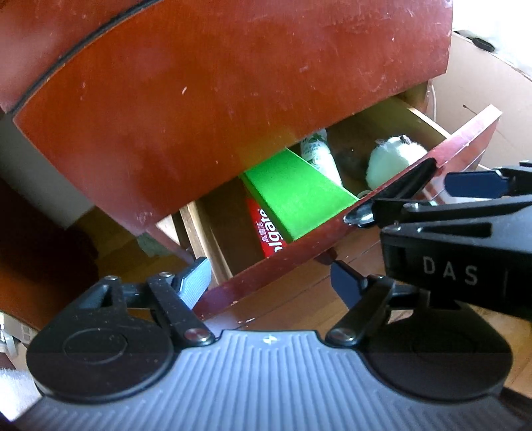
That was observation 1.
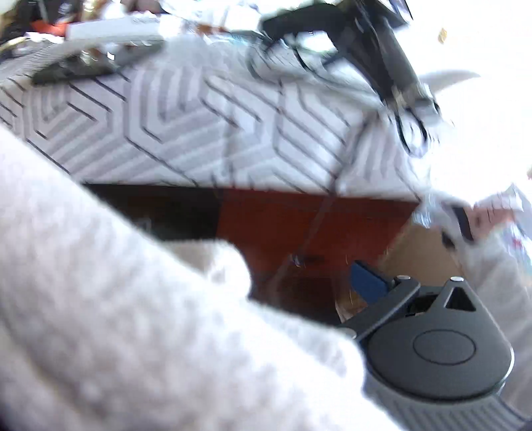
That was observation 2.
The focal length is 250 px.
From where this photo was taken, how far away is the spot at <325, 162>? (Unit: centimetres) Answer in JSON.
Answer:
{"answer_cm": 26}
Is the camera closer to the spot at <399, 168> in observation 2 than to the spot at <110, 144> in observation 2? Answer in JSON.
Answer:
{"answer": false}
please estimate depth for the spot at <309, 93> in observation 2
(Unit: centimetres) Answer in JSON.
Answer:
{"answer_cm": 23}
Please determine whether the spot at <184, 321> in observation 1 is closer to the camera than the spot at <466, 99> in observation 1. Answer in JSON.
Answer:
{"answer": true}
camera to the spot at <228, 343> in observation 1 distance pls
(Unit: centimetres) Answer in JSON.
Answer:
{"answer_cm": 6}
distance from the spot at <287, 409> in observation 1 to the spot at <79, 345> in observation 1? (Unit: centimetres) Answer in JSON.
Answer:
{"answer_cm": 6}
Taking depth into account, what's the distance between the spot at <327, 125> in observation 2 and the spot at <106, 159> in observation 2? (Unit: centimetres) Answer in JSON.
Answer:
{"answer_cm": 23}
